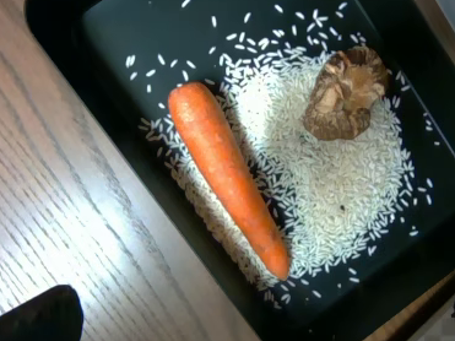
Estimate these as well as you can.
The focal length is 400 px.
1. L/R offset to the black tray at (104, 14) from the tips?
10.3 centimetres to the left.
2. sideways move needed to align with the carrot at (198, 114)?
4.1 centimetres to the left.
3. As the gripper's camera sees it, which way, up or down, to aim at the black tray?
Up.
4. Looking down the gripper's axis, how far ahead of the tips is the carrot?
Approx. 14.5 centimetres.
